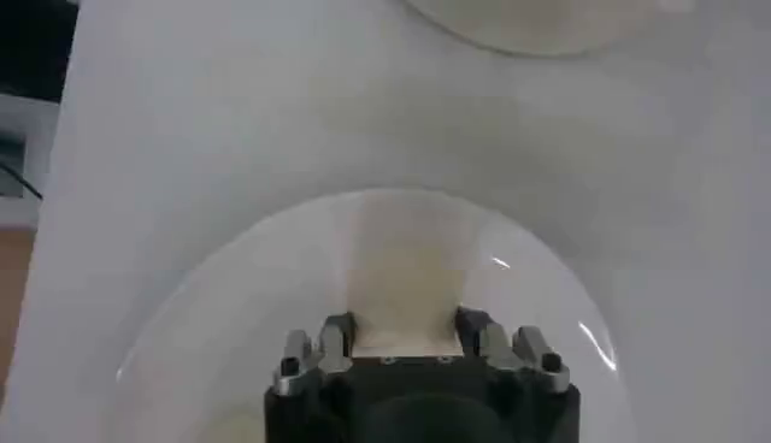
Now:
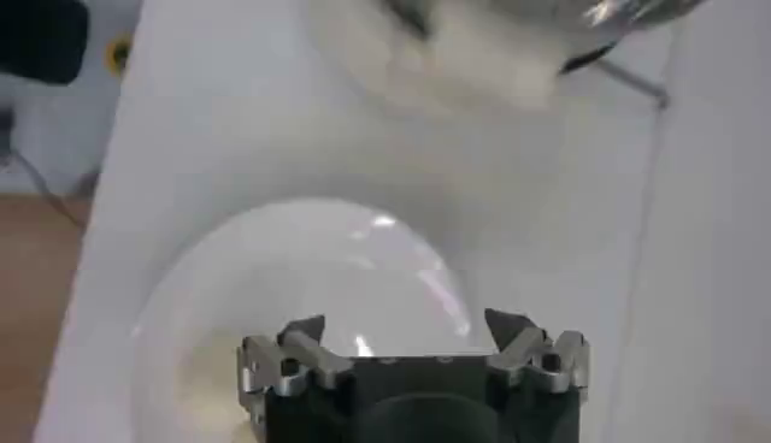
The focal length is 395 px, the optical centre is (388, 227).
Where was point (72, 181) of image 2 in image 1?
hidden
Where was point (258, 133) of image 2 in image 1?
[279, 100]
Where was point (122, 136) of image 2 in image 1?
[77, 119]
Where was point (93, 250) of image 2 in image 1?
[41, 296]
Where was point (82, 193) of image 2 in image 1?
hidden
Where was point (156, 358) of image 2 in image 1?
out of view
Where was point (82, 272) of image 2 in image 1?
[25, 330]
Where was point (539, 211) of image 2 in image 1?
[697, 189]
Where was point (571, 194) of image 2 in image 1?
[743, 161]
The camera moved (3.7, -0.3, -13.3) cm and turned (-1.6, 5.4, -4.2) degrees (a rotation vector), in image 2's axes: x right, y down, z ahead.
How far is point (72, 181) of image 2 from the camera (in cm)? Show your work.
In image 1: hidden, so can't triangulate
Depth by eye ≈ 78.9 cm
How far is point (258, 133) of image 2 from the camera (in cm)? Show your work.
In image 1: (279, 100)
Lens distortion: small
Without the rotation = (279, 100) rotated by (1.6, -5.4, 4.2) degrees = (247, 74)
Parallax in y = 74 - 133 = -59 px
Pixels from centre = 74 - 227 = -153 px
Depth = (focal length * move down - pixels from centre * move ahead) / parallax = (395 * (-0.3) - (-153) * (-13.3)) / (-59) = (-118.5 - 2034.9) / (-59) = -2153.4 / (-59) = 36.5 cm
